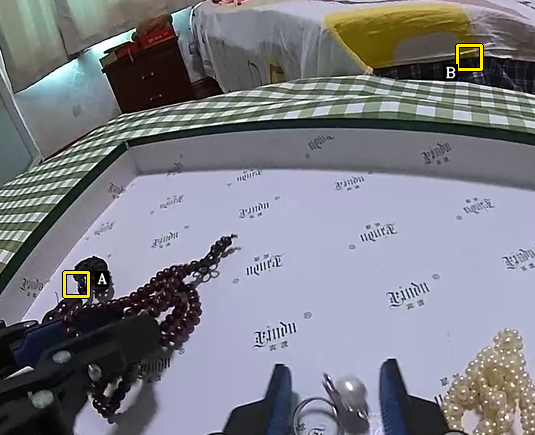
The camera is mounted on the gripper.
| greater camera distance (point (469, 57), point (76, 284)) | point (469, 57) |
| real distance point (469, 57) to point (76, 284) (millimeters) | 536 |
